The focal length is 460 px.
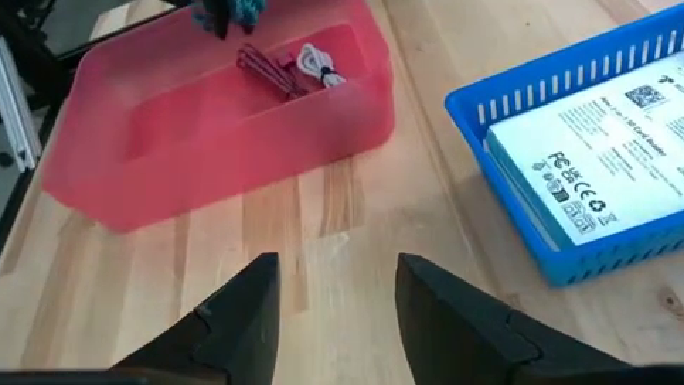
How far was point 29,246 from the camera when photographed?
1.206ft

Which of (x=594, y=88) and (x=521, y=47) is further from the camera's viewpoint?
(x=521, y=47)

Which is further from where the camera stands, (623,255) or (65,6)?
(65,6)

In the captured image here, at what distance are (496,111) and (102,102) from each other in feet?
1.09

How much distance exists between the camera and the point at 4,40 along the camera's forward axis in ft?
1.45

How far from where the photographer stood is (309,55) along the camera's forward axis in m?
0.39

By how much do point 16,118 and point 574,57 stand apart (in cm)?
48.9

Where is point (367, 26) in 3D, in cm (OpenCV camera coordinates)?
(1.7, -11.4, 32.1)

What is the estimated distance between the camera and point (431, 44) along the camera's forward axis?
0.38m

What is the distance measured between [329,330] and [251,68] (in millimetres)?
252

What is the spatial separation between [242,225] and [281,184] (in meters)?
0.04

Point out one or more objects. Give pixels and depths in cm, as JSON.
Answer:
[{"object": "white printed packet", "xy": [637, 130], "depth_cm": 23.8}]

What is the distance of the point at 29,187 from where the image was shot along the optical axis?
0.42 m

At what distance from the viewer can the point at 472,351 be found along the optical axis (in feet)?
0.23

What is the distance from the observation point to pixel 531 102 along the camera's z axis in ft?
0.87

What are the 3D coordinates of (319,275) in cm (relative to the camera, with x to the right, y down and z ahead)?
(-1.4, 5.0, 27.9)

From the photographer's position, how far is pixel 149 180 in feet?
0.99

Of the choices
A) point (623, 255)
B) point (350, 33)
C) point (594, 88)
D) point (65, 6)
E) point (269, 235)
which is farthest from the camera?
point (65, 6)
